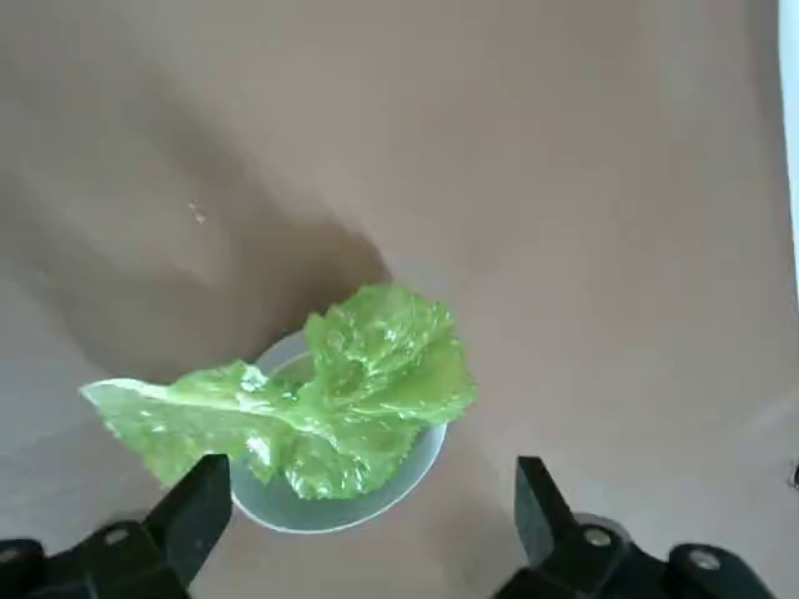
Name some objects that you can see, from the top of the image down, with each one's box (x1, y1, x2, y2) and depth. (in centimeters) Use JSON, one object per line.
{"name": "green lettuce leaf", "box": [81, 285, 474, 498], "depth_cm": 19.3}
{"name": "white bowl", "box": [231, 332, 447, 534], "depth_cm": 25.0}

